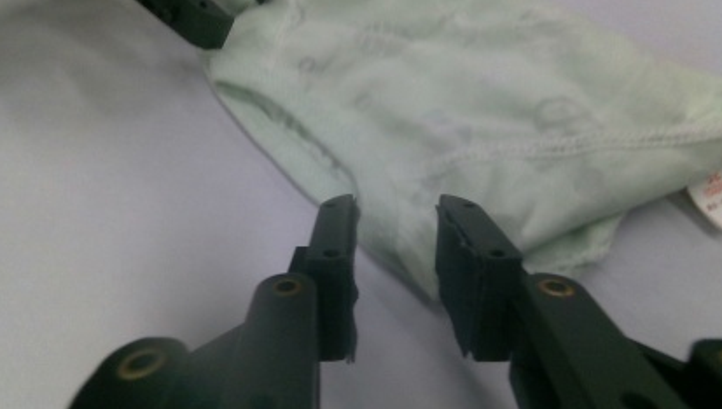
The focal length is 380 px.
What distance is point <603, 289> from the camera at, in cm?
roughly 10.4 cm
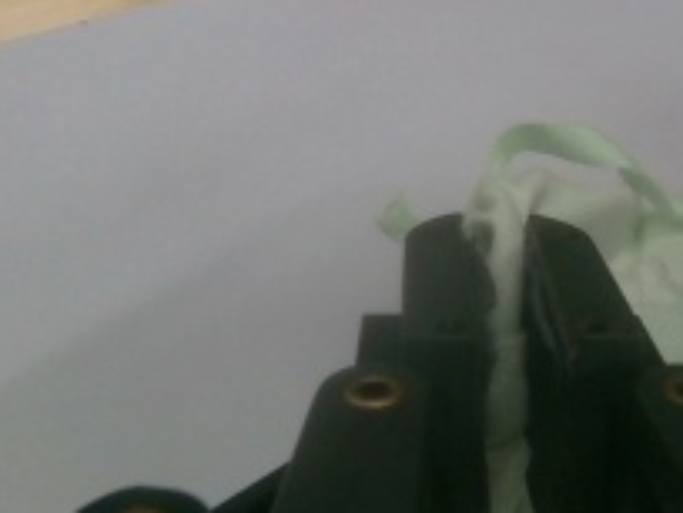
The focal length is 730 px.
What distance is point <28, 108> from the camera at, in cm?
roughly 26.6 cm
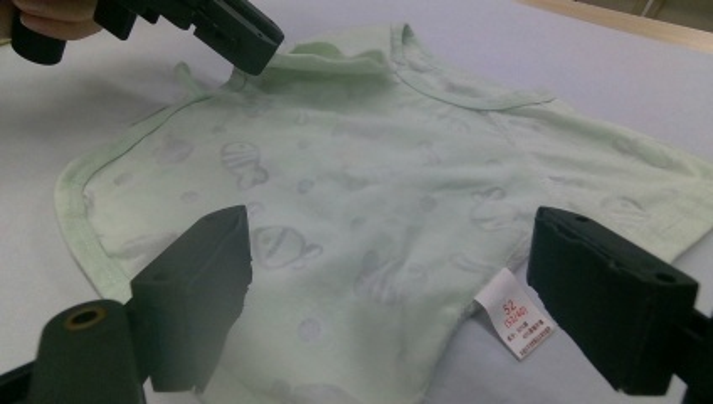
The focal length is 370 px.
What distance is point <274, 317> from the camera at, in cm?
roughly 14.0 cm
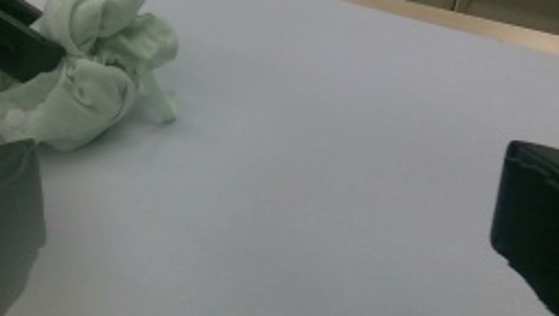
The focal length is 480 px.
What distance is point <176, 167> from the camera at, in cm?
roughly 23.0 cm
